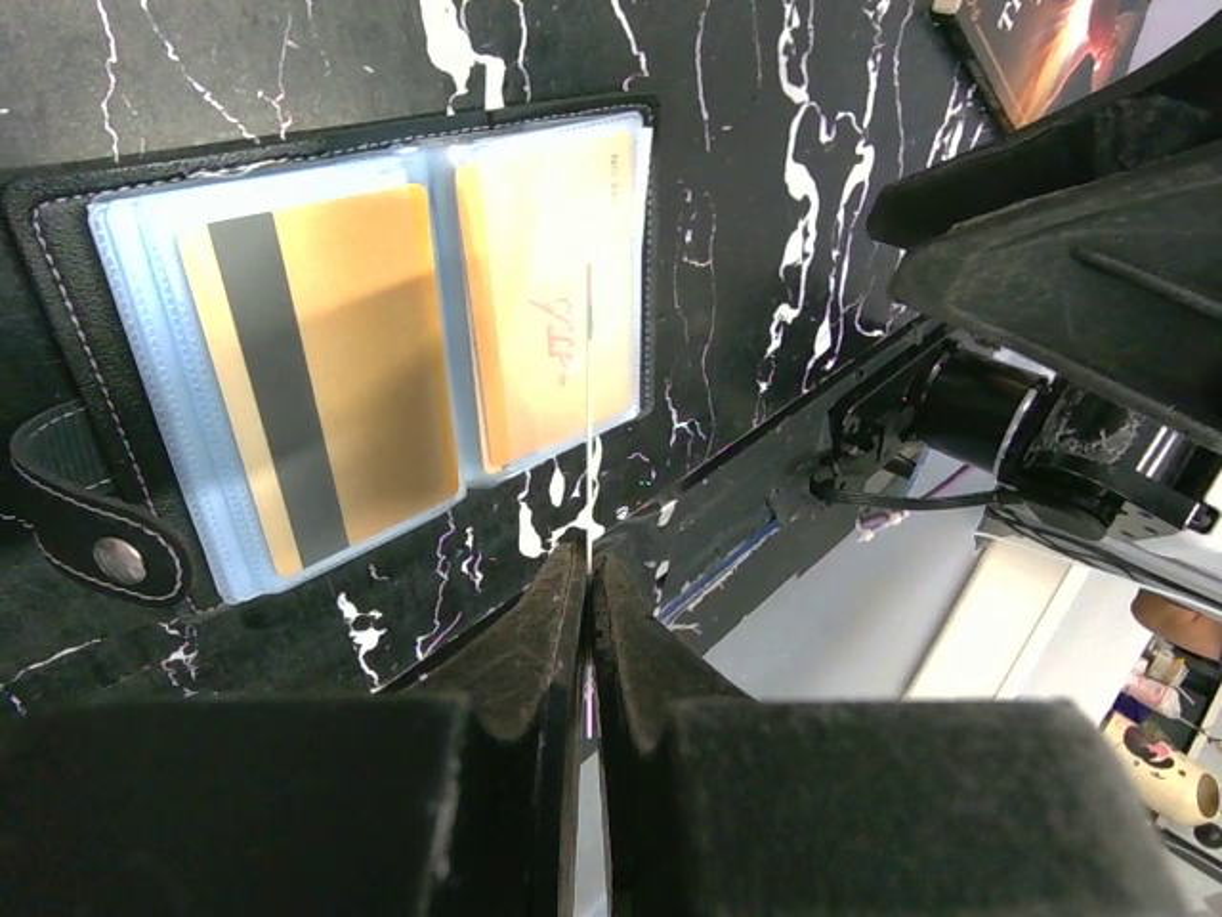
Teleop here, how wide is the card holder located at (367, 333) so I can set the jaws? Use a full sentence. The breadth of the card holder located at (367, 333) is about 9.4 centimetres.
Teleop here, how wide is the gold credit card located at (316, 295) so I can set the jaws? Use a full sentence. The breadth of the gold credit card located at (316, 295) is about 5.2 centimetres.
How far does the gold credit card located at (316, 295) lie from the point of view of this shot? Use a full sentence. From the viewpoint of this photo, the gold credit card located at (316, 295) is 16.0 centimetres away.
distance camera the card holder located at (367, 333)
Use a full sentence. The card holder located at (367, 333) is at a depth of 17.2 centimetres.
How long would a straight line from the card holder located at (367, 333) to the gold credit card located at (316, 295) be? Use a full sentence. Measured in 3D, the distance from the card holder located at (367, 333) to the gold credit card located at (316, 295) is 1.5 centimetres.
